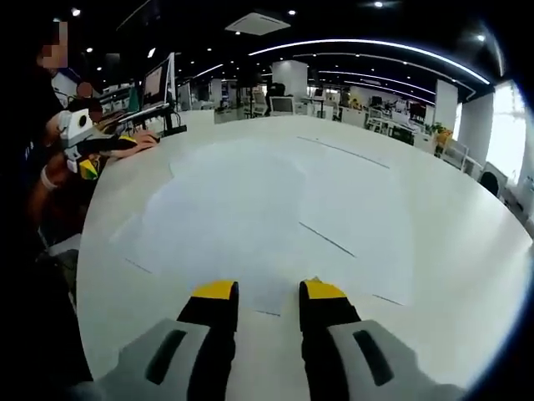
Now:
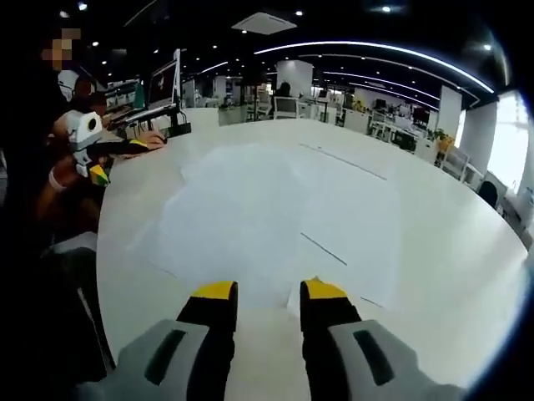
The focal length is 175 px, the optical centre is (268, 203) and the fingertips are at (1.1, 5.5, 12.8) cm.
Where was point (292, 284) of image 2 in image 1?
[289, 281]
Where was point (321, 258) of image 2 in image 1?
[324, 249]
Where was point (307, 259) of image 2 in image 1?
[307, 251]
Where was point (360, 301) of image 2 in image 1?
[371, 298]
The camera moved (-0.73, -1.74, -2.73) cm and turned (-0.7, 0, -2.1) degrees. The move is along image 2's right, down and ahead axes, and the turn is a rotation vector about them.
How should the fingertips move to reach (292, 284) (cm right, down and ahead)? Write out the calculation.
Same point in image 1: (289, 281)
Lens distortion: small
With the camera's turn undone = (289, 281) rotated by (0.7, 0, 2.1) degrees = (286, 279)
Parallax in x = 286 - 292 = -6 px, too small to triangulate
Depth ≈ 15.6 cm
Right of the camera ≈ 2.3 cm
Down from the camera ≈ 7.8 cm
From the fingertips = (right, down, depth) - fingertips = (2.3, 7.8, 15.6) - (1.1, 5.5, 12.8) = (1.2, 2.3, 2.8) cm
Is that point where the fingertips would close? no
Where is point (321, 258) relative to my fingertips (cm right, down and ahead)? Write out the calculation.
Same point in image 1: (324, 249)
Lens distortion: small
With the camera's turn undone = (324, 249) rotated by (0.7, 0, 2.1) degrees = (322, 249)
Parallax in y = 249 - 258 = -9 px, too small to triangulate
Depth ≈ 18.2 cm
Right of the camera ≈ 5.9 cm
Down from the camera ≈ 6.1 cm
From the fingertips = (right, down, depth) - fingertips = (5.9, 6.1, 18.2) - (1.1, 5.5, 12.8) = (4.8, 0.6, 5.4) cm
Is that point where the fingertips would close? no
